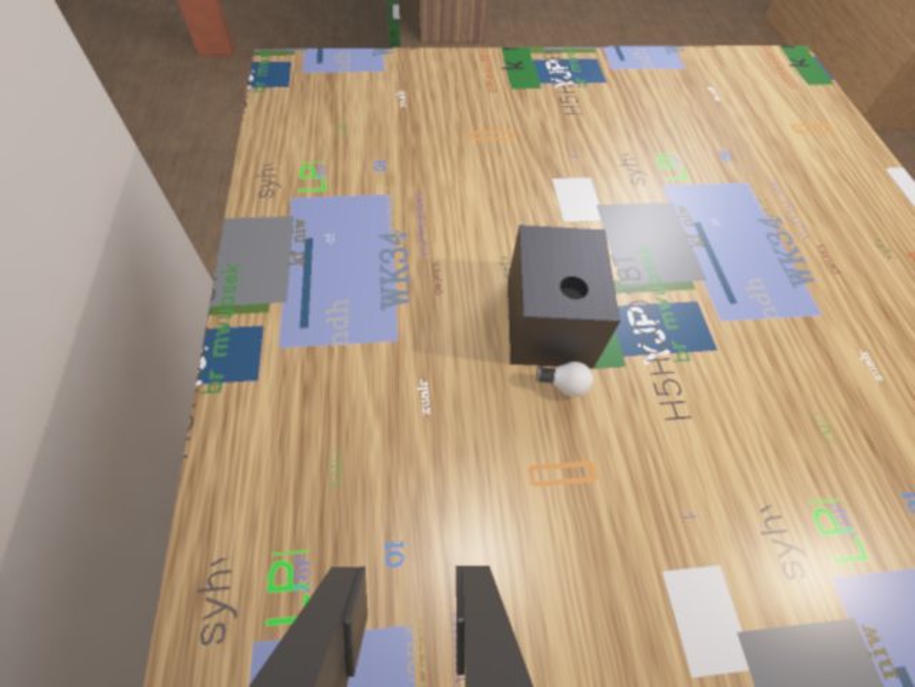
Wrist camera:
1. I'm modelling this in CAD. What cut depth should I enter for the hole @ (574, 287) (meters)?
0.016
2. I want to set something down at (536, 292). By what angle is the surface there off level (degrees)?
0
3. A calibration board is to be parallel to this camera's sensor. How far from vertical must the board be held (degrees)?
59
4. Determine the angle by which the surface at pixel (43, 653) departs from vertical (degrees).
0
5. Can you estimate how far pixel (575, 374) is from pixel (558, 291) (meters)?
0.068
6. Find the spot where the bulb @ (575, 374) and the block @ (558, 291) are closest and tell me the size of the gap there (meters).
0.005
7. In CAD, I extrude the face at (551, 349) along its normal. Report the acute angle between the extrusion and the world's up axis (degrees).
90
